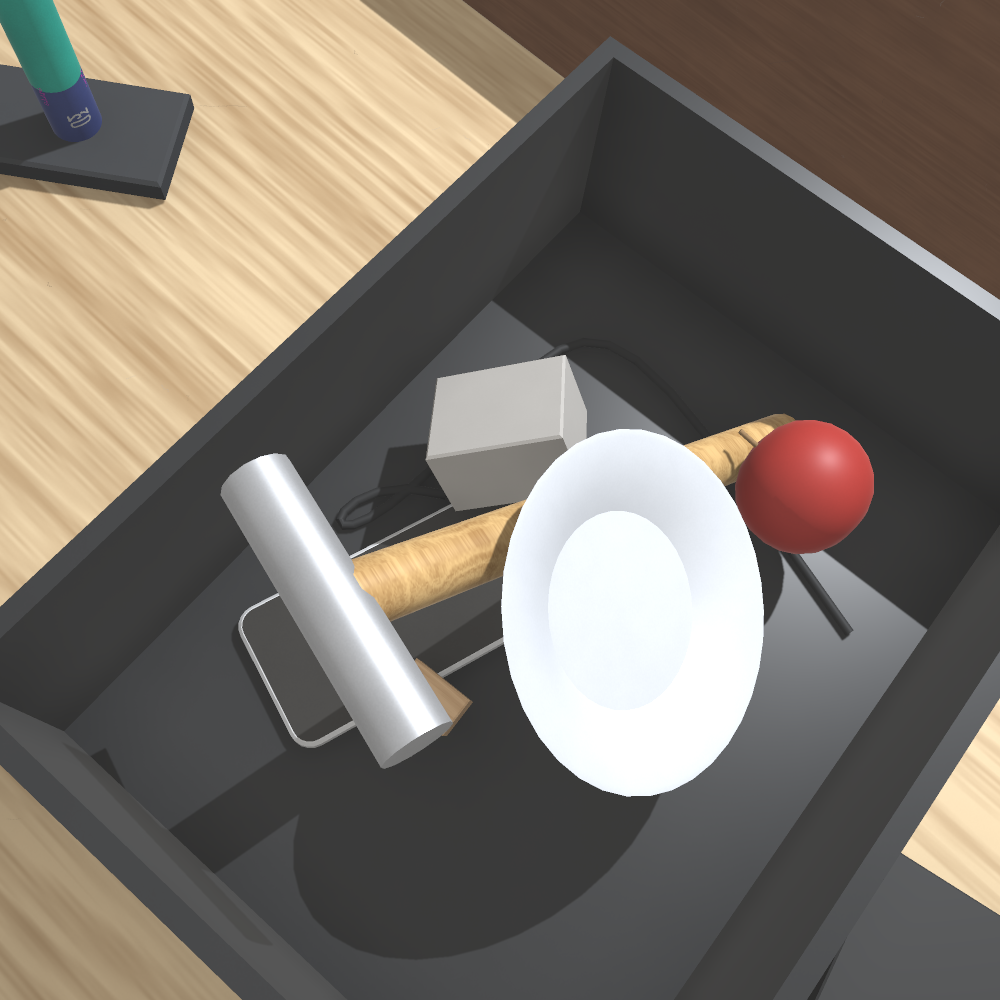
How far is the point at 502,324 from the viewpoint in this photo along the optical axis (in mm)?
565

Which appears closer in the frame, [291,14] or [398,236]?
[398,236]

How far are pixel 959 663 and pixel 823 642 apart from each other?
0.291 ft

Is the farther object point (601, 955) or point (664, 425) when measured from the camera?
point (664, 425)

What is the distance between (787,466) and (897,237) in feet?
0.370

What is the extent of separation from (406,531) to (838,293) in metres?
0.238

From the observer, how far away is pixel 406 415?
1.777ft

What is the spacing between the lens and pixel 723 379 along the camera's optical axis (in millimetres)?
561

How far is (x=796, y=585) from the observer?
522 millimetres

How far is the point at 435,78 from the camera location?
24.62 inches

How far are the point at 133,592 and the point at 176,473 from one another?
0.227ft

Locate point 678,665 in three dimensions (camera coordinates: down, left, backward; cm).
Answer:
(6.9, -7.4, -43.5)

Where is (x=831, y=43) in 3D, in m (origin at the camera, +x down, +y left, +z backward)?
(-0.371, -0.270, -0.849)

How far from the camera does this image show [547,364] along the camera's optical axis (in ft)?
1.591

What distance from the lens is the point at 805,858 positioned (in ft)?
1.399

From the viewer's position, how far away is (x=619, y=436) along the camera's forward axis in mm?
411

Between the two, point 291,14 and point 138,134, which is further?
point 291,14
